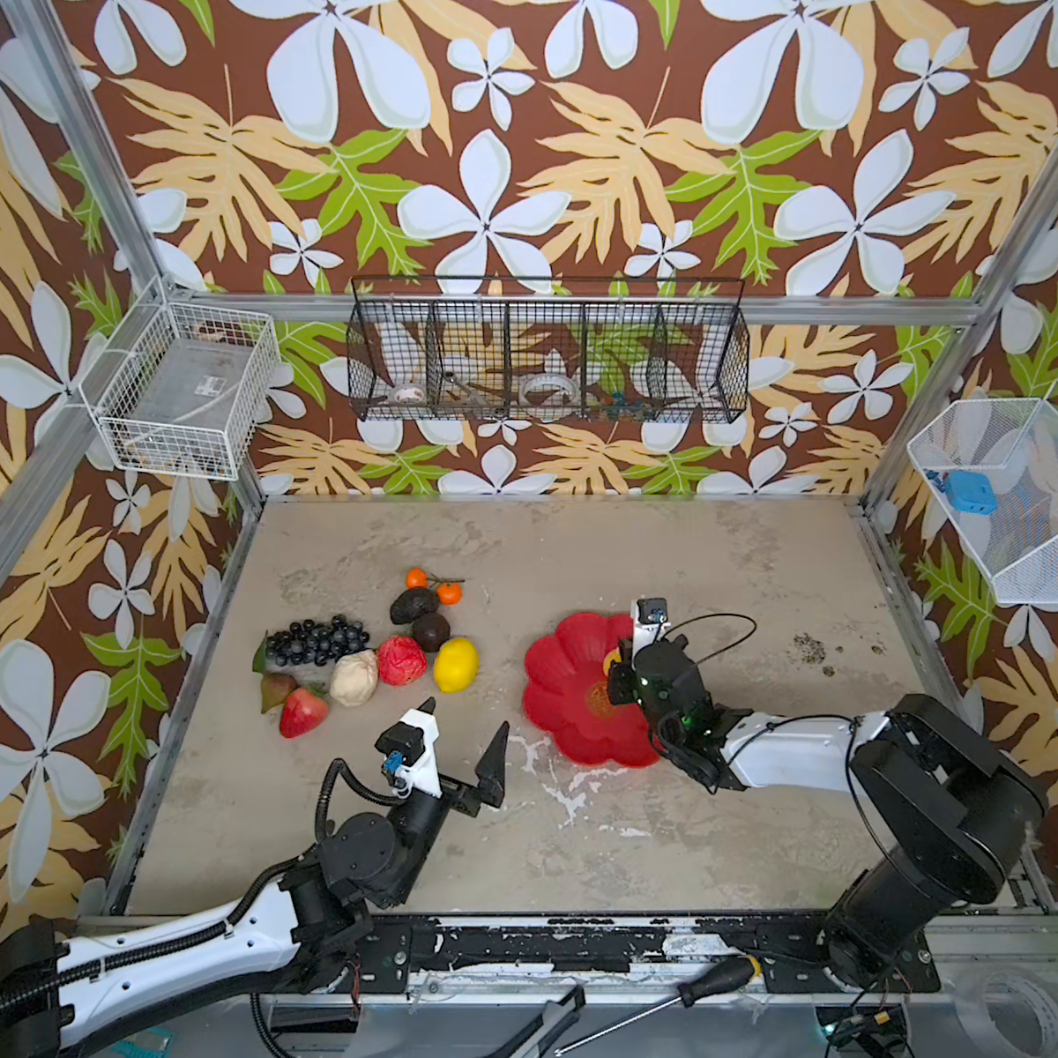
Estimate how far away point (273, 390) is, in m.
1.076
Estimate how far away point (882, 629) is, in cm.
105.1
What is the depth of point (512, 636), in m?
1.037
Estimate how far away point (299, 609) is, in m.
1.072
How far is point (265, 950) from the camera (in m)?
0.565
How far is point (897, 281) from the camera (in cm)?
93.5
